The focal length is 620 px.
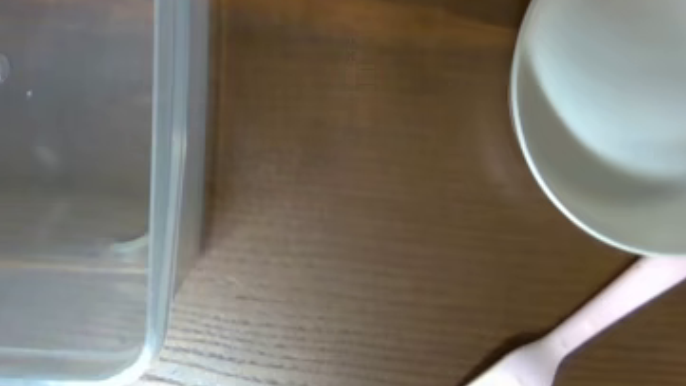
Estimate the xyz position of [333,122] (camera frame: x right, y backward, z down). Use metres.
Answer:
(-0.004, -0.255, -0.028)

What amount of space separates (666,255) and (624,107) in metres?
0.069

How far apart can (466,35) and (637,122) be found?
0.255 feet

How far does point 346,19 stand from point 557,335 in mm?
157

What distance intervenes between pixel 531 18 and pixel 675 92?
75 mm

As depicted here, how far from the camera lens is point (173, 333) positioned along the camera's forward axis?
26.2 centimetres

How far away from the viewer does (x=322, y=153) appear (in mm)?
256

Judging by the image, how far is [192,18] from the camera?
9.89 inches

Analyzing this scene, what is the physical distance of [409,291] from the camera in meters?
0.262

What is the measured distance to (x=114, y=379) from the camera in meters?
0.163

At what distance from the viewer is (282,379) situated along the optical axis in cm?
26.4

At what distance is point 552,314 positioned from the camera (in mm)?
263

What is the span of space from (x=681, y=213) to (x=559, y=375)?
8.4cm

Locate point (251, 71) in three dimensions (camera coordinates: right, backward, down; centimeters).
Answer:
(-3.7, -25.3, -4.9)

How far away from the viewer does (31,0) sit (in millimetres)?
249

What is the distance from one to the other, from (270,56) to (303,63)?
0.013 meters

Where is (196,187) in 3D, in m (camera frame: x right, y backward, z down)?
(-0.061, -0.256, -0.002)

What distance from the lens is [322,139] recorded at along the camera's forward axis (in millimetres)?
256
